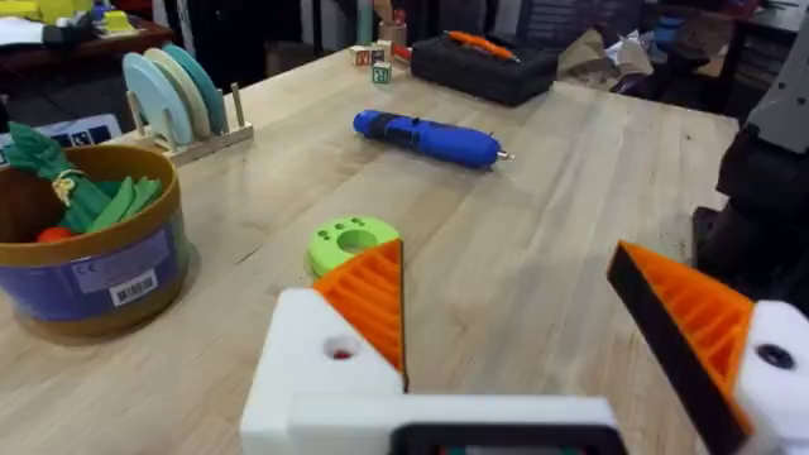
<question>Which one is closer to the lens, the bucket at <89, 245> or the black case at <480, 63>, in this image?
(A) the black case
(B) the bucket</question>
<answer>(B)</answer>
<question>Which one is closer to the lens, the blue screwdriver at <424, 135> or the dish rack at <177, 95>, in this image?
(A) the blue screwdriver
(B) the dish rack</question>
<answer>(B)</answer>
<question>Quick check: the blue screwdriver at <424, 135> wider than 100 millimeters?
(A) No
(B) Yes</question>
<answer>(A)</answer>
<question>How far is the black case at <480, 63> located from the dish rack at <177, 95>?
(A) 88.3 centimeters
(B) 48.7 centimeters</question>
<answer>(B)</answer>
